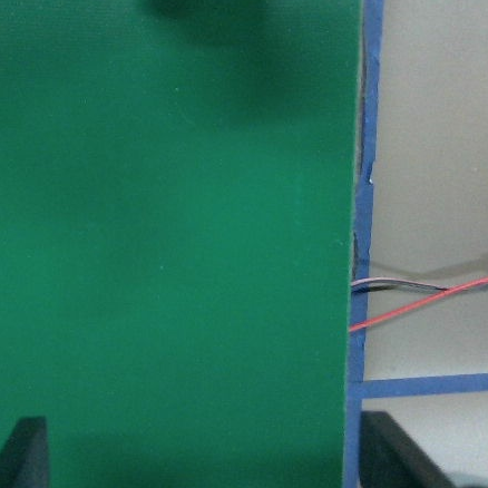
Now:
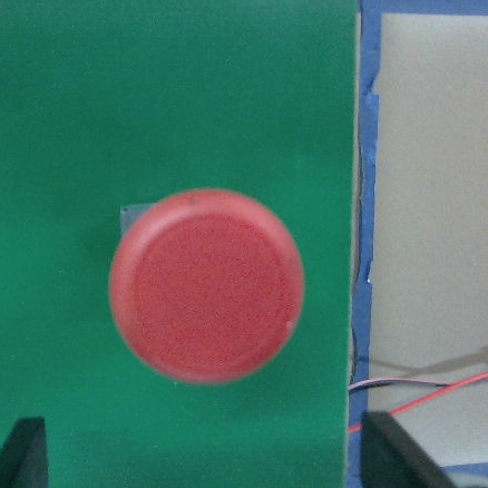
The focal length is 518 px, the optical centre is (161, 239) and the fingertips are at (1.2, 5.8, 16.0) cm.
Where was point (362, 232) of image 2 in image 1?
[365, 131]
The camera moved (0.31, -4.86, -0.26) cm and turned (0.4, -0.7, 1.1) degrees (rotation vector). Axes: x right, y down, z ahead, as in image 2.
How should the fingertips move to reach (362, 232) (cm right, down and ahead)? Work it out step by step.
Match in image 1: (365, 131)
Lens distortion: small
Without the rotation = (365, 131) rotated by (-0.4, 0.7, -1.1) degrees = (370, 130)
Parallax in y = 130 - 232 = -102 px
Pixels from centre = 130 - 239 = -109 px
Depth = (focal length * move down - pixels from centre * move ahead) / parallax = (518 * (-4.86) - (-109) * (-0.26)) / (-102) = (-2517.48 - 28.34) / (-102) = -2545.82 / (-102) = 25.0 cm
Right of the camera = (x - centre x) * depth / focal length = (362 - 161) * 25.0 / 518 = 9.7 cm
Down from the camera = (y - centre y) * depth / focal length = (232 - 239) * 25.0 / 518 = -0.3 cm
From the fingertips = (right, down, depth) - fingertips = (9.7, -0.3, 25.0) - (1.2, 5.8, 16.0) = (8.5, -6.1, 9.0) cm
If I closed now, would that point be between the fingertips? no
